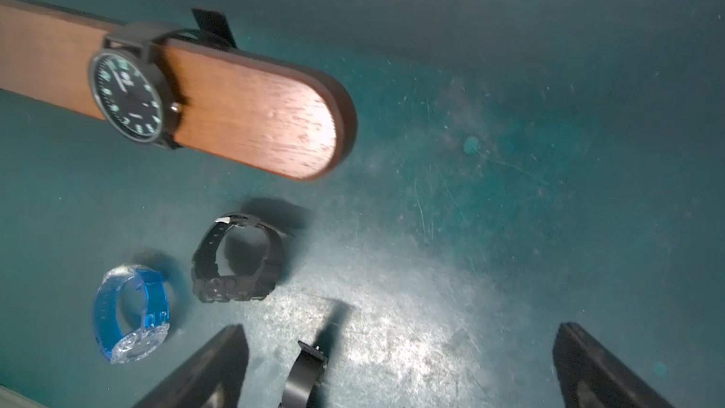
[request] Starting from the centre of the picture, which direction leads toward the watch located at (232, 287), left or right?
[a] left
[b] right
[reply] a
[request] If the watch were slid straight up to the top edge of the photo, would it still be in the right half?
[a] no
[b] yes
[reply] a
